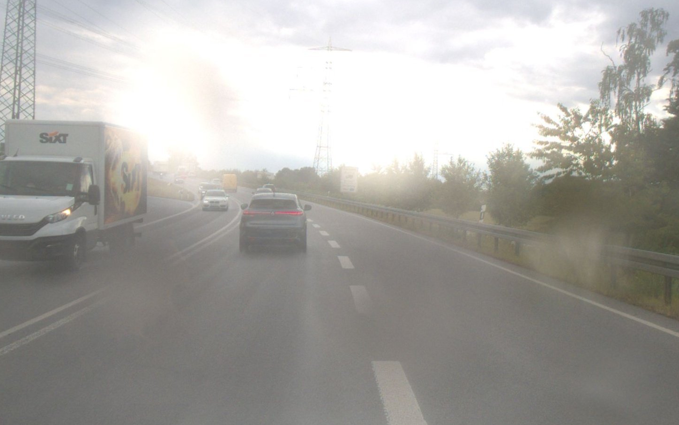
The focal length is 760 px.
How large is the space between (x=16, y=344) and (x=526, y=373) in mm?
4969

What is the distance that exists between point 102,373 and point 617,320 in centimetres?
639

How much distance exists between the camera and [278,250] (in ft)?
60.6

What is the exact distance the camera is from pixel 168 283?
13.0 metres

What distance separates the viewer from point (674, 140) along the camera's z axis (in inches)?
2136

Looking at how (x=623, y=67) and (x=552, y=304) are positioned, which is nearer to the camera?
(x=552, y=304)

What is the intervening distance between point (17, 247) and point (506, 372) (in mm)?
11322

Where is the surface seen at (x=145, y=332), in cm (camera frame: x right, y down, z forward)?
(-218, 128, 852)

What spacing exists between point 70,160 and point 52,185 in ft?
2.94

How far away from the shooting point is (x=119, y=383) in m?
6.22

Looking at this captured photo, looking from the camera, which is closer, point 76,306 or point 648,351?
point 648,351

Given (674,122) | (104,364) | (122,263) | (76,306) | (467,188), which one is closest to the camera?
(104,364)

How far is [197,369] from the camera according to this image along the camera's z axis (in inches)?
262

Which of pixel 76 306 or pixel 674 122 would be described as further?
pixel 674 122

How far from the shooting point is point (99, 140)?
17.4 meters

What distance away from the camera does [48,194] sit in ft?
50.1

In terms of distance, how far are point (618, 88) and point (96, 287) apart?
50834 millimetres

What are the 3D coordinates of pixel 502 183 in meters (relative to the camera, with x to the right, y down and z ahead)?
(8.29, -1.43, 38.46)

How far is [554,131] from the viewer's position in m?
29.5

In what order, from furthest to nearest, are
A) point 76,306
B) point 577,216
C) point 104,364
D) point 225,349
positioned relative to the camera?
point 577,216, point 76,306, point 225,349, point 104,364

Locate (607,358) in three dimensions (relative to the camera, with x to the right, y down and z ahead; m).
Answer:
(2.53, 1.32, 7.20)

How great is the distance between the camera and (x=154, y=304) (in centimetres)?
1064

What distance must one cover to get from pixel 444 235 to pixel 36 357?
20.3 m
